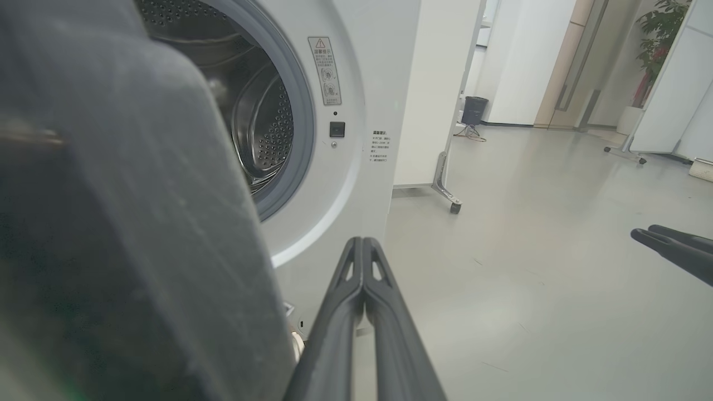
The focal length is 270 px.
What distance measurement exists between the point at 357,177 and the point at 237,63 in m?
0.380

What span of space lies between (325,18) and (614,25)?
4.145 meters

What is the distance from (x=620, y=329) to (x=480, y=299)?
0.383m

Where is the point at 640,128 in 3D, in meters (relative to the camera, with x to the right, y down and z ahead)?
(2.696, -0.800, 2.426)

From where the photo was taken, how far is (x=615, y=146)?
2841mm

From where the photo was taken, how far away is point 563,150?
2491 millimetres

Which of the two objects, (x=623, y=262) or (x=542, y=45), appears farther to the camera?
(x=542, y=45)

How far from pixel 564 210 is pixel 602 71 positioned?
292.8cm

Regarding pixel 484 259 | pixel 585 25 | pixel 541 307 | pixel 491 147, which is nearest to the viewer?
pixel 541 307

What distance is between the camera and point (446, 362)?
0.596 meters

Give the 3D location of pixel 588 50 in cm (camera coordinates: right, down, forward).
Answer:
(256.0, -179.5, 284.2)

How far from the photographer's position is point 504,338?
660 millimetres

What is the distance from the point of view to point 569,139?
3013mm

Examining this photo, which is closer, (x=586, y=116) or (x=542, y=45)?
(x=542, y=45)

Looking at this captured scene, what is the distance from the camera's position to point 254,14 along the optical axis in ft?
0.950

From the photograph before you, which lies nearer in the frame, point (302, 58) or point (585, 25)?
point (302, 58)

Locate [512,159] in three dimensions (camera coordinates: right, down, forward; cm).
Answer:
(117.6, -40.4, 202.1)

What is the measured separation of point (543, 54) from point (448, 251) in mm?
3089

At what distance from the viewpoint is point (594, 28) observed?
2.733 meters

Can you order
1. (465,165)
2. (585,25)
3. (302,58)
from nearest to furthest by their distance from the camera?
1. (302,58)
2. (465,165)
3. (585,25)

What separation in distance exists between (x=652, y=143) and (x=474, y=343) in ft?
11.018

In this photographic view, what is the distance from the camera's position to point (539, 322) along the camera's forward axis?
2.329 feet

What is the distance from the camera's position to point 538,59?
2.809 meters
